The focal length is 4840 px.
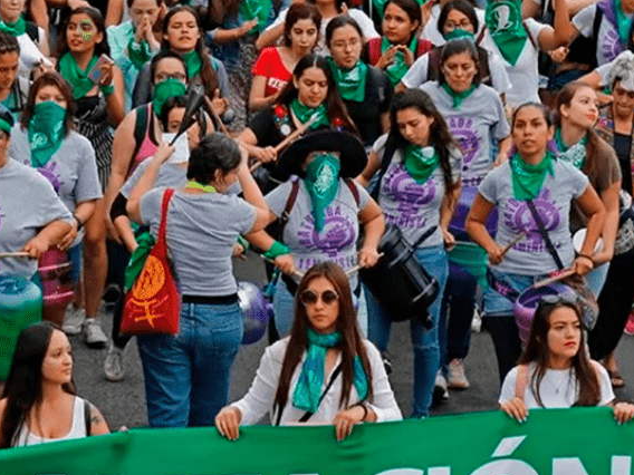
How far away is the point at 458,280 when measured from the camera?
24.3m

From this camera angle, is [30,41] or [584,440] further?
[30,41]

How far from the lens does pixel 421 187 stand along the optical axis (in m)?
23.3

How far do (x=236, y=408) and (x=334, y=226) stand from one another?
4.82 m

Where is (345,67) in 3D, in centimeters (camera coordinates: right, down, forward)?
(15, -90, 2570)

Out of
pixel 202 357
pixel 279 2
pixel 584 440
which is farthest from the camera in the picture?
pixel 279 2

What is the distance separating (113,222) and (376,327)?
1532 mm

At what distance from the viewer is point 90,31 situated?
87.5ft

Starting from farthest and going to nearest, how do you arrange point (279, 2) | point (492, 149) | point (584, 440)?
point (279, 2) → point (492, 149) → point (584, 440)

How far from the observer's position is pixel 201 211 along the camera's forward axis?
21.1 m

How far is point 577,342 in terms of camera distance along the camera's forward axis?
753 inches

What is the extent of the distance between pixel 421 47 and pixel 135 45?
1667mm

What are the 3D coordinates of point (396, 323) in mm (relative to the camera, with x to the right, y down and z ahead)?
(454, 492, 27540)

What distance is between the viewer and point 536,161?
22.9m

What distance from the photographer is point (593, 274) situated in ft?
77.1

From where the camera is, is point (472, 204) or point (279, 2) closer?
point (472, 204)

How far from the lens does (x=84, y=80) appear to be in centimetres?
2698

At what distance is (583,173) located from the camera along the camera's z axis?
23.6 m

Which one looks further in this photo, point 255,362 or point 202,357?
point 255,362

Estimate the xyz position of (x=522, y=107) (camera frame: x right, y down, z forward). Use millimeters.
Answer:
(972, -614, 22911)

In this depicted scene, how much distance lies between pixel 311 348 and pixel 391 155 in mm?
5079

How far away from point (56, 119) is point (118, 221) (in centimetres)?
93

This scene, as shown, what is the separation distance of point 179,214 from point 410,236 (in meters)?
2.48
